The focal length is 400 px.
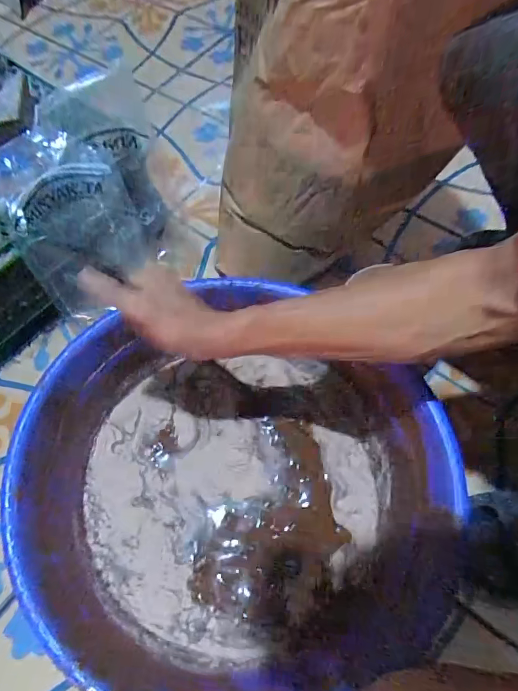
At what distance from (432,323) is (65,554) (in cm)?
39.9

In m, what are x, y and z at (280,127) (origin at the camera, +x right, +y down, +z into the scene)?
(0.016, -0.230, 0.484)

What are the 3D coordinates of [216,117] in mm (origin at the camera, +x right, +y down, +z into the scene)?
(-97, -441, 870)

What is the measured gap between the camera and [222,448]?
1.556 feet

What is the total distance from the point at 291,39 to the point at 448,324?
0.968ft

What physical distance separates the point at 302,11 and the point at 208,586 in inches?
21.76

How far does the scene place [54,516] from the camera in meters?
0.38

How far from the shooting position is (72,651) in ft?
0.93

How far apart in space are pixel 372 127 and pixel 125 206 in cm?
30.3

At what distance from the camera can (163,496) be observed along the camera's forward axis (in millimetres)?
441

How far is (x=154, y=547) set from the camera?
0.41 m

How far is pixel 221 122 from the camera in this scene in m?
0.87

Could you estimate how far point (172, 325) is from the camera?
1.154ft

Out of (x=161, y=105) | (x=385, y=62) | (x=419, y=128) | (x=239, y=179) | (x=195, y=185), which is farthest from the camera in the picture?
(x=161, y=105)

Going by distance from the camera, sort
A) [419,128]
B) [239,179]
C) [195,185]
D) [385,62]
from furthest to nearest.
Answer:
[195,185], [239,179], [419,128], [385,62]

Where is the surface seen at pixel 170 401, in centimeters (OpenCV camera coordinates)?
(-11.6, 7.6, 49.4)

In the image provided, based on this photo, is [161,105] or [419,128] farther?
[161,105]

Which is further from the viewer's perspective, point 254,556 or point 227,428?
point 227,428

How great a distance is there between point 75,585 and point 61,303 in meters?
0.38

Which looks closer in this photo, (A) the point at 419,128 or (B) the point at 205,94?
(A) the point at 419,128

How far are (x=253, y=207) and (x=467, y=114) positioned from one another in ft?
0.79

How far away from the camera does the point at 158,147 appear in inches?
30.35

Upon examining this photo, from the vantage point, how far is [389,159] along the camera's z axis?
49.5cm
